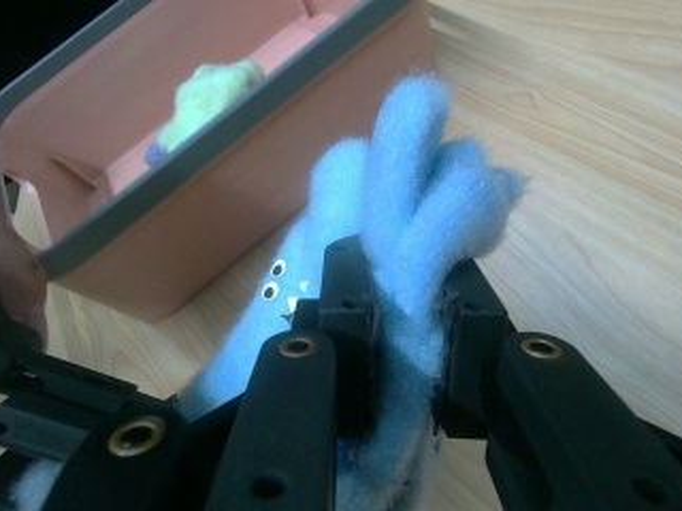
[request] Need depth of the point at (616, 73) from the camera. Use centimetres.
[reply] 25cm
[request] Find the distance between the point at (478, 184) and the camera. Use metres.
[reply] 0.09m
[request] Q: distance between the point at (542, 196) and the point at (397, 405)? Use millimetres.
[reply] 185mm
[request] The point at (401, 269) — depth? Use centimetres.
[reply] 9cm
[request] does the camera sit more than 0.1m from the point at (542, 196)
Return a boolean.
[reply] true
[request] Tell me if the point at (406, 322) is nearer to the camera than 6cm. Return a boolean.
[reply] false
